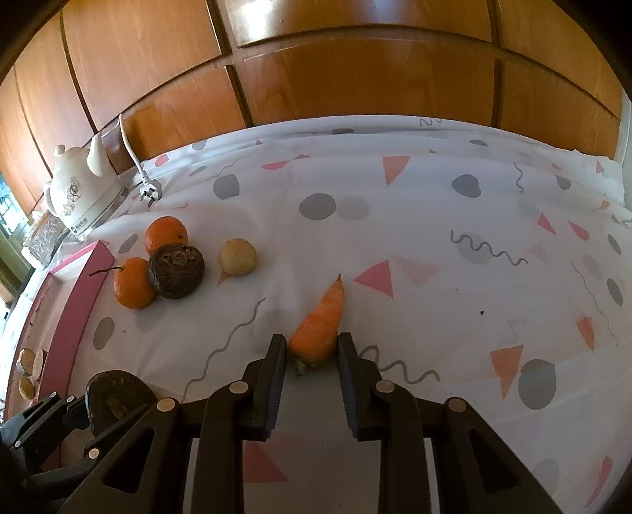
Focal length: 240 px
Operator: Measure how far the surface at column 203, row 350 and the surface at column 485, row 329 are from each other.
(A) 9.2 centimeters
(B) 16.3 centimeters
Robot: (B) 16.3 centimeters
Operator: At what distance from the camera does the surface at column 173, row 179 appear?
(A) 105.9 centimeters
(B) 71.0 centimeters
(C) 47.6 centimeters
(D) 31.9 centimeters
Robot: (D) 31.9 centimeters
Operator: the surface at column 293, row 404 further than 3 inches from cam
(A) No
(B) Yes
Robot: (B) Yes
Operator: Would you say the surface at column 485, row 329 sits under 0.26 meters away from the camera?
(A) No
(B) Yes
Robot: (B) Yes
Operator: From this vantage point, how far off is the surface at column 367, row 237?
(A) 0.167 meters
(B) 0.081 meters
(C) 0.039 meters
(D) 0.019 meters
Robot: (A) 0.167 meters
